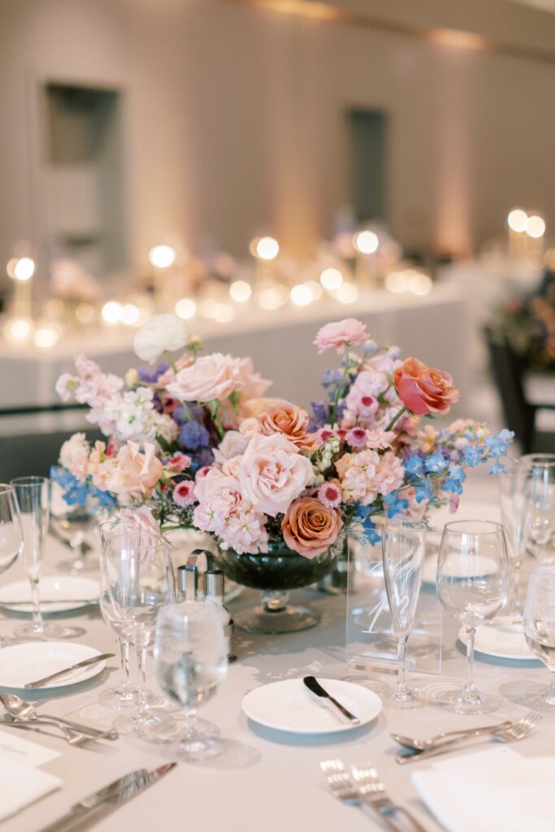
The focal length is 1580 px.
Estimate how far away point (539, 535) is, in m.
2.097
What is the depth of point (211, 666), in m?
1.561
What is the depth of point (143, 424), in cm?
195.1
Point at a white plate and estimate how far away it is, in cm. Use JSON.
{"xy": [309, 707], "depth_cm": 172.7}
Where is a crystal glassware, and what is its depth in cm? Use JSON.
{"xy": [144, 632], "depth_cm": 172.7}
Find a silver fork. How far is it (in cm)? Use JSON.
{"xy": [496, 734], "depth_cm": 168.3}
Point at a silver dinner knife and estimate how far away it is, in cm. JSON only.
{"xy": [69, 669], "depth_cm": 181.4}
